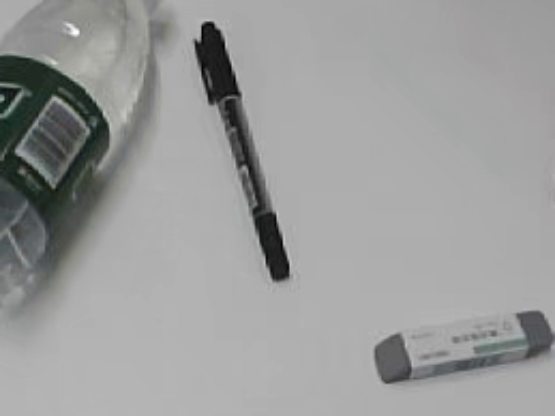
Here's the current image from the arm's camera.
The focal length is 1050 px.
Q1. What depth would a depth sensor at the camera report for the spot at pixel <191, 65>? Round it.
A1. roughly 48 cm

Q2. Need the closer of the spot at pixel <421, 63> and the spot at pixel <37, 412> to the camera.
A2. the spot at pixel <37, 412>

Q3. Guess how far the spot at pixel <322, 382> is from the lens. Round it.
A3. roughly 39 cm

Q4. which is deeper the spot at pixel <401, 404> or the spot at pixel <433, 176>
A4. the spot at pixel <433, 176>

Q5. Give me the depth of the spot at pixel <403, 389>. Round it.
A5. roughly 39 cm

